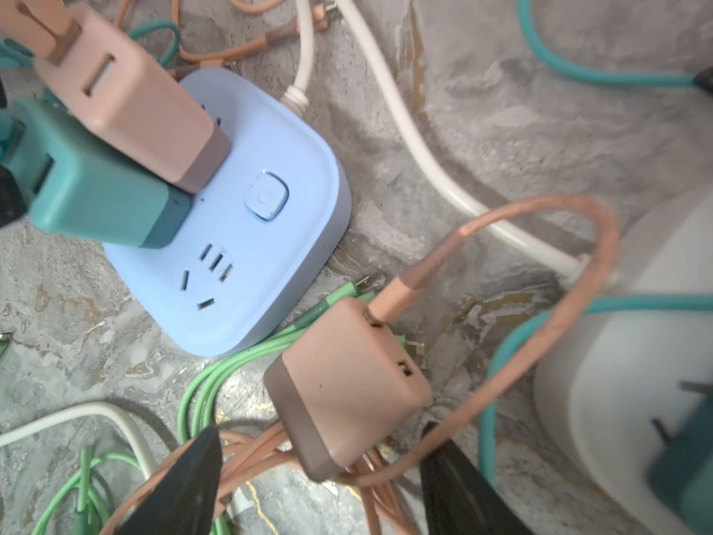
the button at (268, 192) real width: 1.5 cm
distance camera to the button at (268, 192): 11.9 cm
